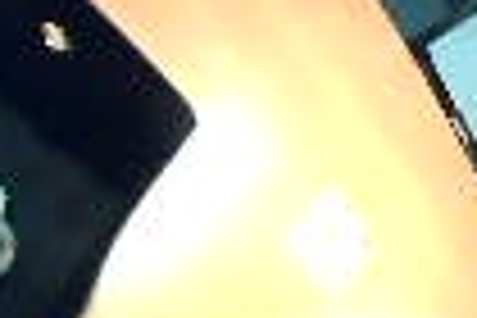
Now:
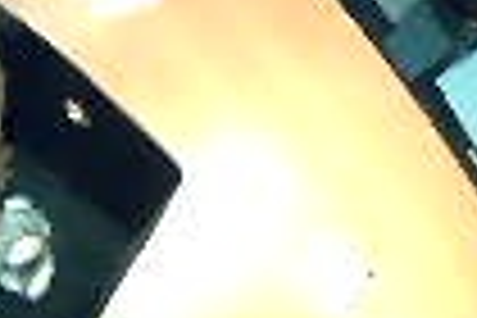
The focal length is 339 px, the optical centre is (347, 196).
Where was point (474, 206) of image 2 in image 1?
[463, 177]
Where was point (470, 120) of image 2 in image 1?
[455, 86]
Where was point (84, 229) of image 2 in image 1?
[58, 184]
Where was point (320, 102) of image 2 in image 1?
[320, 53]
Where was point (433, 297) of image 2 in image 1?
[424, 265]
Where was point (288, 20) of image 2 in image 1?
out of view
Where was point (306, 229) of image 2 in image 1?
[303, 189]
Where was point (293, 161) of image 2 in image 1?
[290, 114]
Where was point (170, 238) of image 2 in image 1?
[156, 195]
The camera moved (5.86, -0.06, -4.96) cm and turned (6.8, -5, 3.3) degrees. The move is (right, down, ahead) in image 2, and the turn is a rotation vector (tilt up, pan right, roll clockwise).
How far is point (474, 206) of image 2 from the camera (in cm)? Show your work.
Match in image 1: (463, 177)
Lens distortion: too large to triangulate
Estimated depth ≈ 120.0 cm
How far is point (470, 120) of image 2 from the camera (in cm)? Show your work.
Match in image 1: (455, 86)
Lens distortion: too large to triangulate
Estimated depth ≈ 283.8 cm
